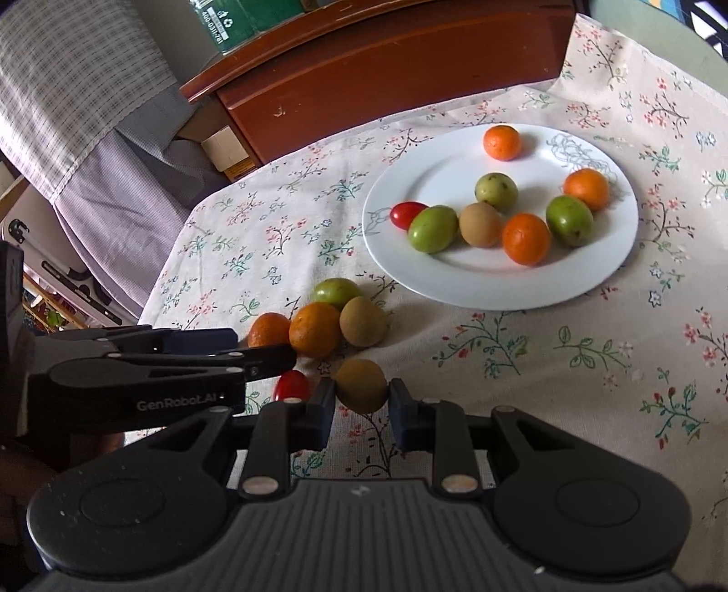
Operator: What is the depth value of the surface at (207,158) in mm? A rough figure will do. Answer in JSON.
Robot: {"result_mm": 541}
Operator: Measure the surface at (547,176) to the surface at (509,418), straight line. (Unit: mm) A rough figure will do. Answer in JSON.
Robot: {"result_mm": 220}
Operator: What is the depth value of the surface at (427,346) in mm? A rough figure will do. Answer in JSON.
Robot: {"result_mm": 186}
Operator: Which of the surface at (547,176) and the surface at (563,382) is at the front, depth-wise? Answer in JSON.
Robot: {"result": "surface at (563,382)"}
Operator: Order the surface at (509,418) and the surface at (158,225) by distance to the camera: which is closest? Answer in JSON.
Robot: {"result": "surface at (509,418)"}
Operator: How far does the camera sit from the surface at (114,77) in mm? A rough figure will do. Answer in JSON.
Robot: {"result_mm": 375}
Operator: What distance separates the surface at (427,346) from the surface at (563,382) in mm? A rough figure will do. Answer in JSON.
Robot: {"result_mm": 78}
